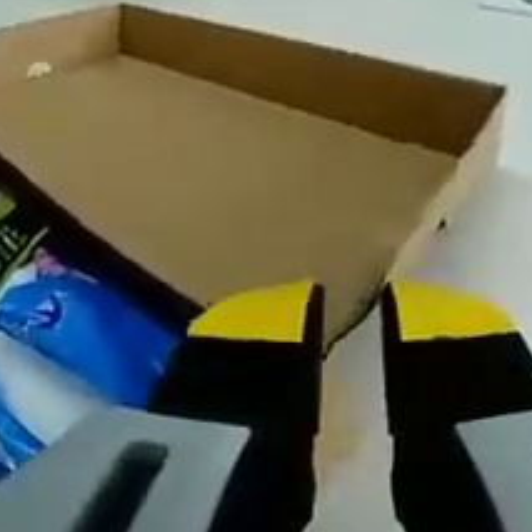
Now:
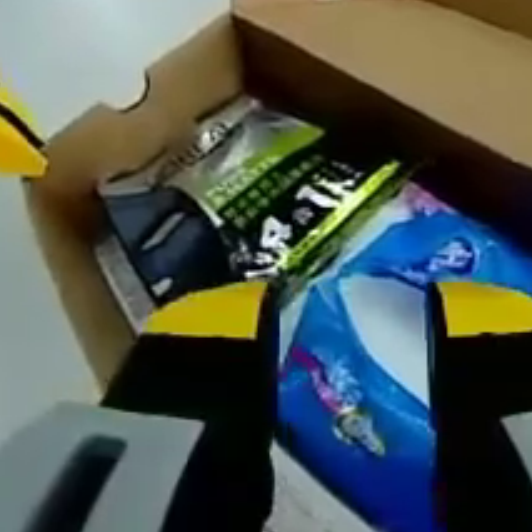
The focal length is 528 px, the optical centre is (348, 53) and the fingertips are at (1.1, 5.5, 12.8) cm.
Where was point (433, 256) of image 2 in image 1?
[33, 311]
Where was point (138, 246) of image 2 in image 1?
out of view
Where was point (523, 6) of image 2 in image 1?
[205, 54]
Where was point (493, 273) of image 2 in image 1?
[73, 326]
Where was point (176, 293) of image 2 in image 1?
out of view
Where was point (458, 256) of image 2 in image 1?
[47, 310]
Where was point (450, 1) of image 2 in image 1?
[155, 56]
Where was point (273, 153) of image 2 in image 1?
out of view
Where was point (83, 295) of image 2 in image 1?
out of view
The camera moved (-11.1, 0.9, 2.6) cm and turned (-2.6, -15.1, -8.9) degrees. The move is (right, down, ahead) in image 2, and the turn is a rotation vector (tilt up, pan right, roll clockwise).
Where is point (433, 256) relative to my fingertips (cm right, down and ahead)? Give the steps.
Same point in image 1: (33, 311)
Lens distortion: too large to triangulate
Depth ≈ 15.6 cm
Right of the camera ≈ 2.7 cm
Down from the camera ≈ 6.4 cm
From the fingertips = (right, down, depth) - fingertips = (2.7, 6.4, 15.6) - (1.1, 5.5, 12.8) = (1.6, 0.9, 2.8) cm
Between the fingers? no
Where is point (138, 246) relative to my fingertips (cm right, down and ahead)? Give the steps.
Same point in image 1: out of view, so can't triangulate
Depth ≈ 22.2 cm
Right of the camera ≈ -9.8 cm
Down from the camera ≈ 9.1 cm
From the fingertips = (right, down, depth) - fingertips = (-9.8, 9.1, 22.2) - (1.1, 5.5, 12.8) = (-10.9, 3.6, 9.4) cm
Between the fingers? no
